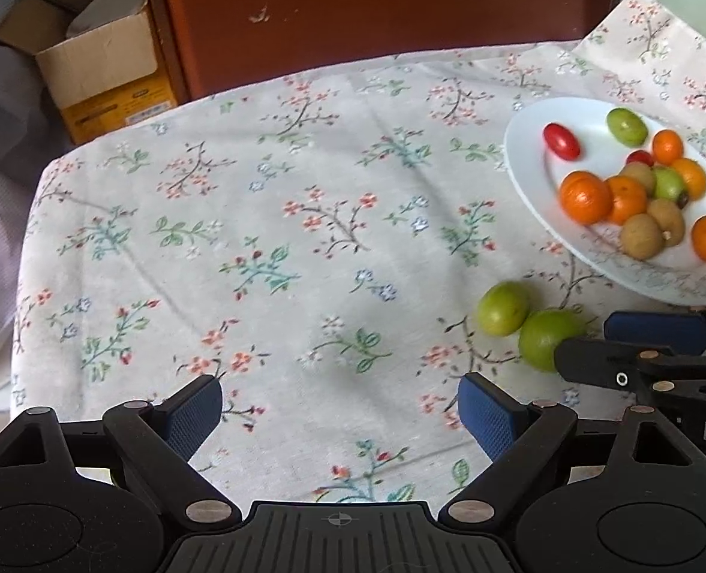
Find the distance between the point at (399, 54) and the camera. In cm, please. -> 34.7 cm
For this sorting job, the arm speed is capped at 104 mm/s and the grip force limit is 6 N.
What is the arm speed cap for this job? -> 104 mm/s
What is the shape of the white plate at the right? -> Round or oval
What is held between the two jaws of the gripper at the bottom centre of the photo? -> Nothing
I'd like the distance from the camera to the point at (606, 297). In cm, please. -> 22.3 cm
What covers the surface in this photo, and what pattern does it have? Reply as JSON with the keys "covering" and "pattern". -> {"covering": "tablecloth", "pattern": "floral"}
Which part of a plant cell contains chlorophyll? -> The chloroplasts
The floral tablecloth located at (279, 231) is how far from the camera (cm)? -> 25.3 cm
